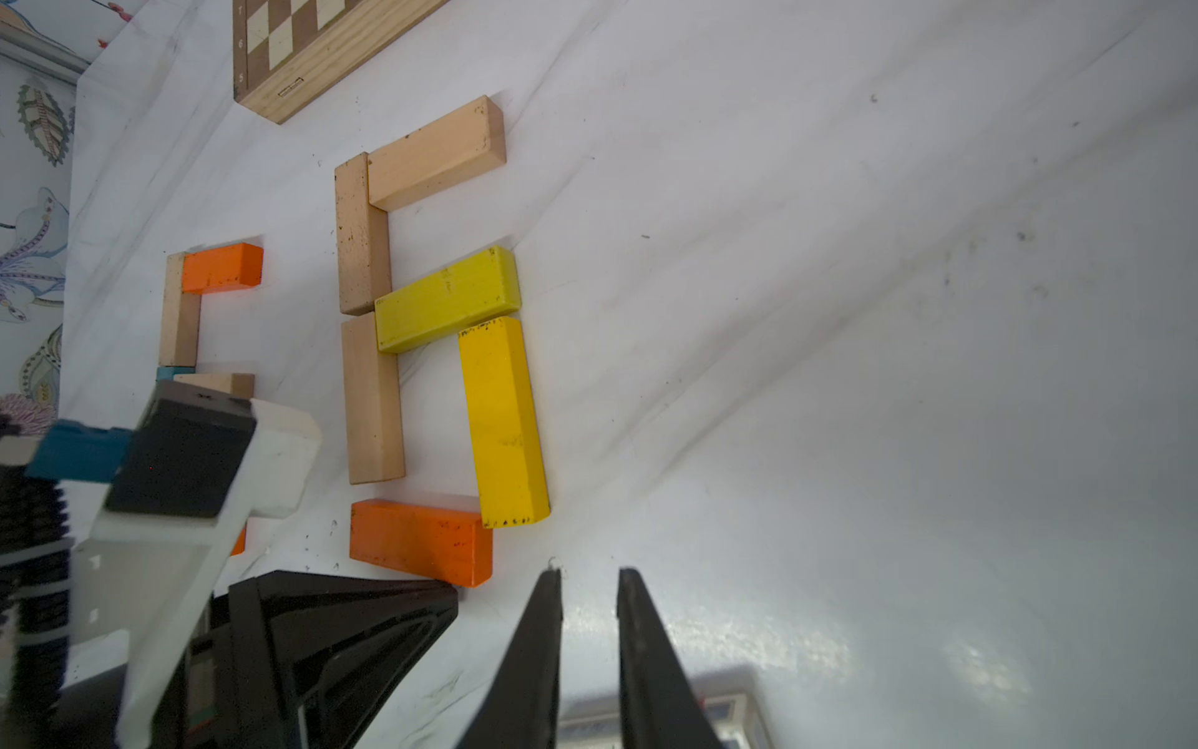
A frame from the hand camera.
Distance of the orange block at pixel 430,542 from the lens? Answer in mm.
Approx. 210 mm
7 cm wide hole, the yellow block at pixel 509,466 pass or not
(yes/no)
Yes
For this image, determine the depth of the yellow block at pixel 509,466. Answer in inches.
Approx. 7.6 in
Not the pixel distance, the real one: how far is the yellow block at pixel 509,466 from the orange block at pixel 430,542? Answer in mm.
Approx. 60 mm
